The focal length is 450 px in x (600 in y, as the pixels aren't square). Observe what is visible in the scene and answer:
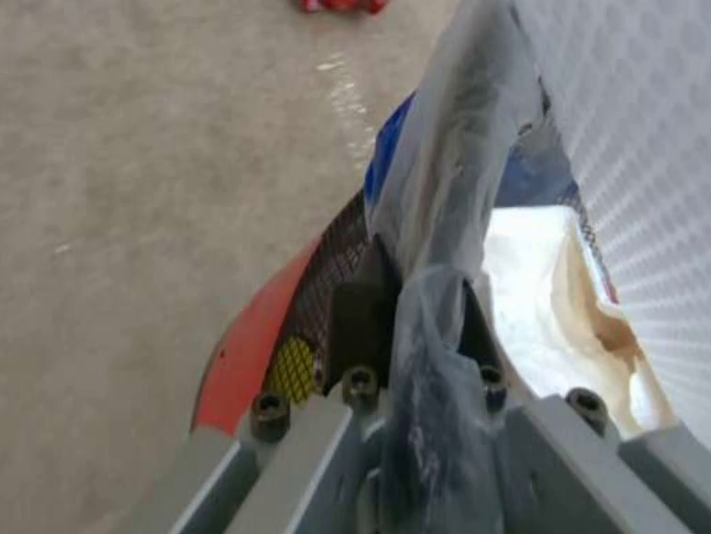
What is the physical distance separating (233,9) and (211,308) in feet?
0.891

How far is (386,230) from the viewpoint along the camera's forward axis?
132 millimetres

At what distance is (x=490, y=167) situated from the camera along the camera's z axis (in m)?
0.114

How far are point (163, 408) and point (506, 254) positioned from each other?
30.3cm

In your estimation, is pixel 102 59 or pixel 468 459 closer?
pixel 468 459

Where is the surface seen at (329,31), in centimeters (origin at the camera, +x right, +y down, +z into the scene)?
(-3.4, -22.5, 57.7)

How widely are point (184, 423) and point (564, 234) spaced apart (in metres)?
0.315

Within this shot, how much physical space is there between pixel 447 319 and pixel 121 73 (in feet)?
1.444

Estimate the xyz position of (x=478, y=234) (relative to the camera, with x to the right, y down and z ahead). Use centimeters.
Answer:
(3.0, -0.6, 11.0)

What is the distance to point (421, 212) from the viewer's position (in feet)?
0.379

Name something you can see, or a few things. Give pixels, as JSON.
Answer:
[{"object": "trash bin", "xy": [252, 349]}]

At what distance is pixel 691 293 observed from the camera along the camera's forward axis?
9.9 centimetres

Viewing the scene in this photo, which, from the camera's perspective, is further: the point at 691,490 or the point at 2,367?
the point at 2,367

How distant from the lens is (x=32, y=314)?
34.5 centimetres

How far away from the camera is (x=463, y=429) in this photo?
8.9 cm

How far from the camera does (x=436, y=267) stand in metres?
0.104

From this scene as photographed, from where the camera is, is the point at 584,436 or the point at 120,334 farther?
the point at 120,334

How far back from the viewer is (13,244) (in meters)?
0.352
